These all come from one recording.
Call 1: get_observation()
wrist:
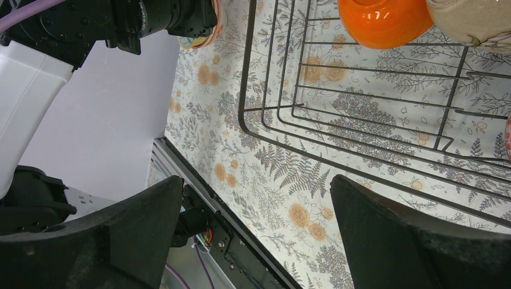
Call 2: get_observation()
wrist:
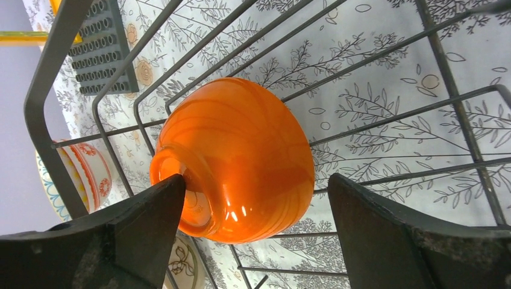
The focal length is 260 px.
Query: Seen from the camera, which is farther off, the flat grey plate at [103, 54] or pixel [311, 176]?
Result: the flat grey plate at [103, 54]
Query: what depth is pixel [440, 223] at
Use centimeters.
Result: 7.7 cm
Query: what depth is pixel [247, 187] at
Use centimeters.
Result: 13.8 cm
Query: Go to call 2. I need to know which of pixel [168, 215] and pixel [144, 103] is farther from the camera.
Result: pixel [144, 103]
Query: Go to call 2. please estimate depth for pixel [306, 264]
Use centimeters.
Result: 22.1 cm
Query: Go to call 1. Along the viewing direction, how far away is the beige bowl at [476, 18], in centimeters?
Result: 17.6 cm
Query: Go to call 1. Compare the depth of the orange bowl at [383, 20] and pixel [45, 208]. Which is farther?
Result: pixel [45, 208]
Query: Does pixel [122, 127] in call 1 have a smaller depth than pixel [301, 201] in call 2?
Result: nope
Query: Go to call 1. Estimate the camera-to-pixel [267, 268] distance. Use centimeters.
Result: 50.5 cm
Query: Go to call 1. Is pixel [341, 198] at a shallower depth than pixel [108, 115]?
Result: yep
